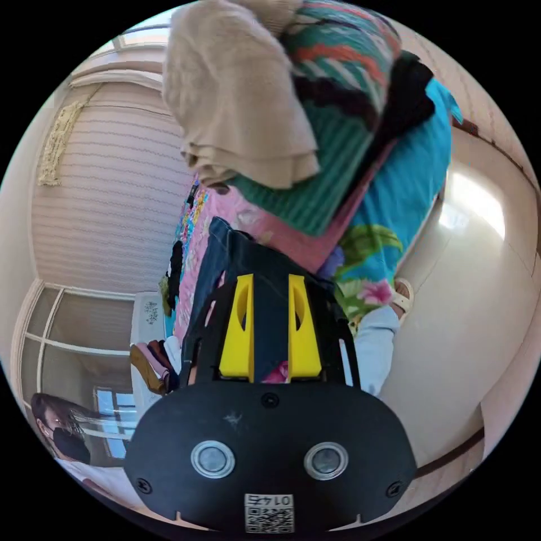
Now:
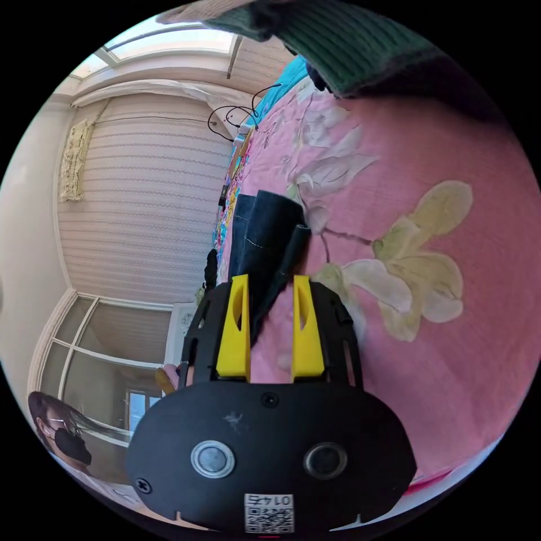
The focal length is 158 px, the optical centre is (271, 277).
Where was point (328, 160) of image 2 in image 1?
[249, 210]
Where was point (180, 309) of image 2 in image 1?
[143, 298]
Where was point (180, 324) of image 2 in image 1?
[143, 312]
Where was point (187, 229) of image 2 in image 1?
[154, 220]
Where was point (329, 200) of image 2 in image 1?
[246, 229]
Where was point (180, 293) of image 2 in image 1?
[143, 282]
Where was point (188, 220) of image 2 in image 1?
[155, 211]
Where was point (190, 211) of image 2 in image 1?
[158, 203]
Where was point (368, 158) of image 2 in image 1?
[259, 215]
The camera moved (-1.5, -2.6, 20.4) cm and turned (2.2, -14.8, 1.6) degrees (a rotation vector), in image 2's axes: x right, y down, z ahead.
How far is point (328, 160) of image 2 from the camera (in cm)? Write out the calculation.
Match in image 1: (249, 210)
Lens distortion: too large to triangulate
Depth by eye ≈ 10.5 cm
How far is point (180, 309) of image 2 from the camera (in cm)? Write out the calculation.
Match in image 1: (143, 298)
Lens distortion: too large to triangulate
Depth by eye ≈ 178.5 cm
